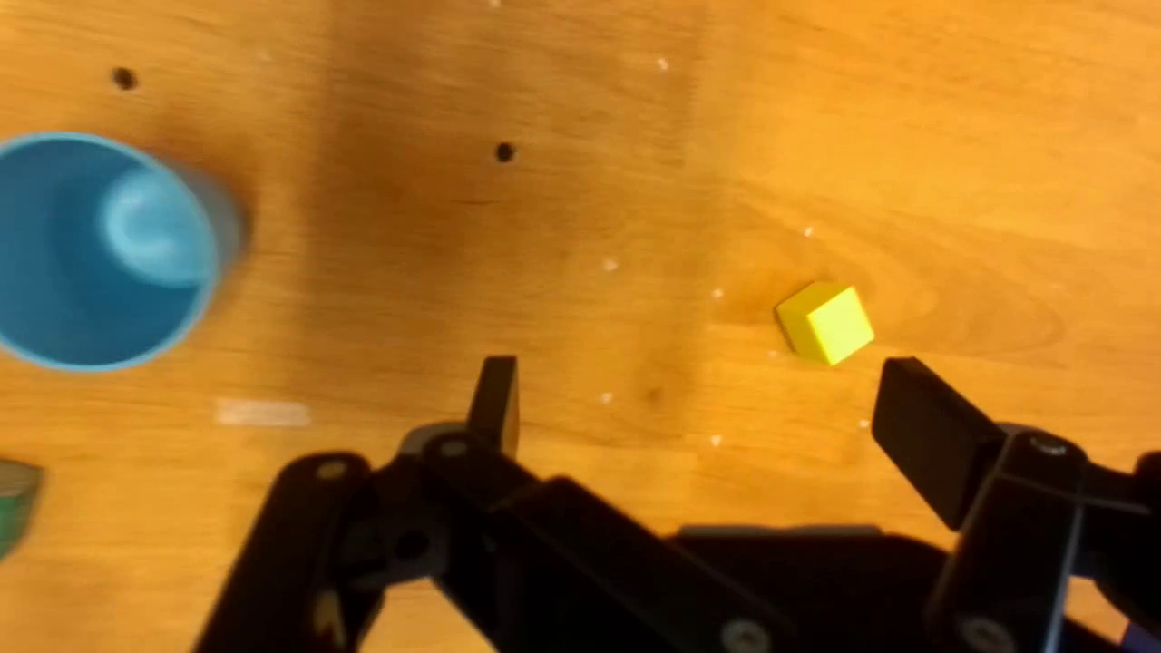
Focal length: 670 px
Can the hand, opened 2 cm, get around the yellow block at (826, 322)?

No

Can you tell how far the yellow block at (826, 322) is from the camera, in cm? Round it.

Approx. 34 cm

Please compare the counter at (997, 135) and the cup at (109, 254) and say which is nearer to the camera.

The cup

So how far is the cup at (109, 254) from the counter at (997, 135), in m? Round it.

Approx. 0.43 m

